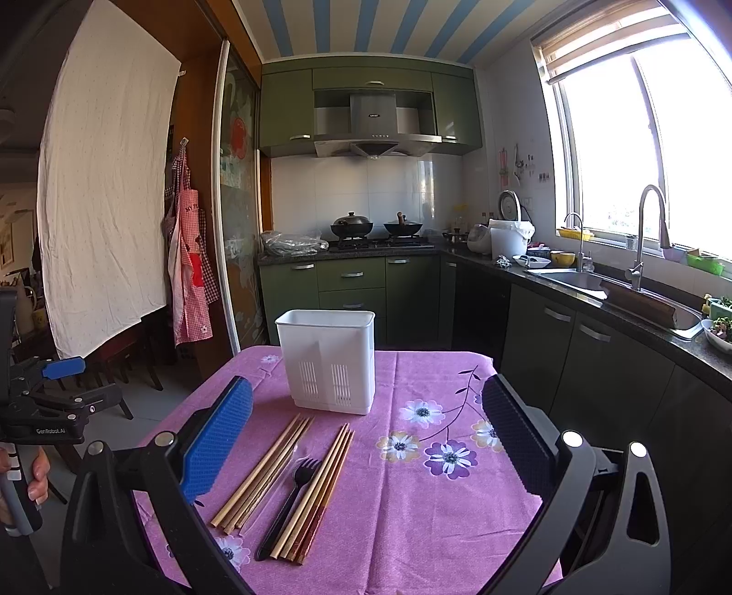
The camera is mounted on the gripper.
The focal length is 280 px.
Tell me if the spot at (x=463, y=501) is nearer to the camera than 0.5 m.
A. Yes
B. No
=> A. Yes
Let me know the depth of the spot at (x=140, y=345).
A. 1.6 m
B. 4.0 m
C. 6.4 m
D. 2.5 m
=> A. 1.6 m
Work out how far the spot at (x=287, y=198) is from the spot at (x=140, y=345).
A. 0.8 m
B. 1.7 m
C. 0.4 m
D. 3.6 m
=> B. 1.7 m
